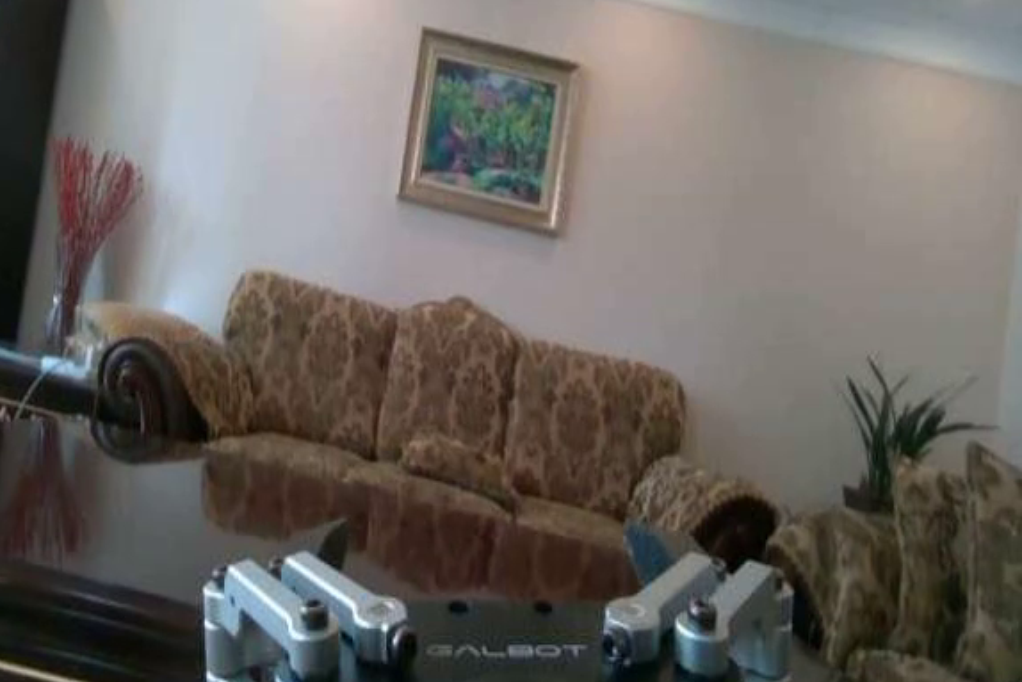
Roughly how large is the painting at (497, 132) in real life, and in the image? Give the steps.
True size ~ 77.4 cm
Edge pixels: (412, 120), (567, 142)
Apparent size = sqrt((567 - 412)**2 + (142 - 120)**2) = 157 px
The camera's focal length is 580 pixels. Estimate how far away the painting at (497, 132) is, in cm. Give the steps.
Depth = focal length * true size / apparent size = 580 * 77.4 / 157 = 285.9 cm
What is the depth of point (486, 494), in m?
2.037
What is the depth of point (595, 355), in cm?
258.6
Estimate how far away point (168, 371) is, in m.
1.941
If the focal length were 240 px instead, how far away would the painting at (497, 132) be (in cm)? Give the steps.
Depth = focal length * true size / apparent size = 240 * 77.4 / 157 = 118.3 cm
